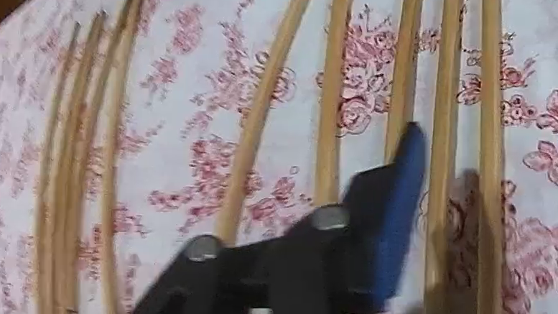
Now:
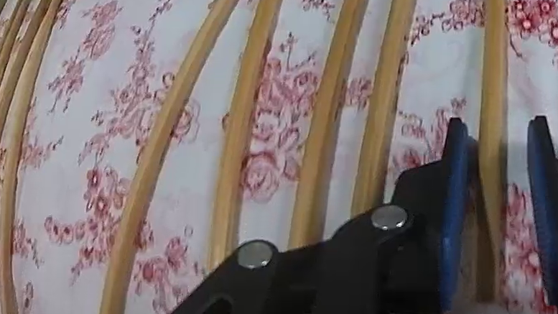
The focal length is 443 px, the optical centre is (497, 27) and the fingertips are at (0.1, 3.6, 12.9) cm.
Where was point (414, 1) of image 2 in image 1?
out of view
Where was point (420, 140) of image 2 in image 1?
[481, 67]
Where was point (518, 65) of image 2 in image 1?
[553, 2]
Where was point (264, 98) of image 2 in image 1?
[351, 56]
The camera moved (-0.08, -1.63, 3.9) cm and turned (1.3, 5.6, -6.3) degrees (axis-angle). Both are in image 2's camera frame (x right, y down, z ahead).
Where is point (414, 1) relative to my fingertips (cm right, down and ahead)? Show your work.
In image 1: out of view, so can't triangulate
Depth ≈ 16.5 cm
Right of the camera = (x − centre x) × depth ÷ focal length = (414 − 497) × 16.5 ÷ 443 = -3.1 cm
Down from the camera = (y − centre y) × depth ÷ focal length = (1 − 27) × 16.5 ÷ 443 = -1.0 cm
Offset = (right, down, depth) − fingertips = (-3.1, -1.0, 16.5) − (0.1, 3.6, 12.9) = (-3.2, -4.6, 3.6) cm
Is that point where the fingertips would close? no
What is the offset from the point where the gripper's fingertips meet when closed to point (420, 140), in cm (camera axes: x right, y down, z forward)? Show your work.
In image 1: (481, 67)
Lens distortion: small
Without the rotation = (481, 67) rotated by (-1.3, -5.6, 6.3) degrees = (432, 73)
Shift in y = 73 − 140 = -67 px
Pixels from centre = 73 − 27 = 46 px
Depth = (focal length × move down − pixels from centre × move ahead) ÷ shift = (443 × (-1.63) − 46 × 3.9) ÷ (-67) = (-722.09 − 179.4) ÷ (-67) = -901.49 ÷ (-67) = 13.5 cm
Right of the camera = (x − centre x) × depth ÷ focal length = (420 − 497) × 13.5 ÷ 443 = -2.3 cm
Down from the camera = (y − centre y) × depth ÷ focal length = (140 − 27) × 13.5 ÷ 443 = 3.4 cm
Offset = (right, down, depth) − fingertips = (-2.3, 3.4, 13.5) − (0.1, 3.6, 12.9) = (-2.4, -0.2, 0.6) cm
Is that point where the fingertips would close? maybe
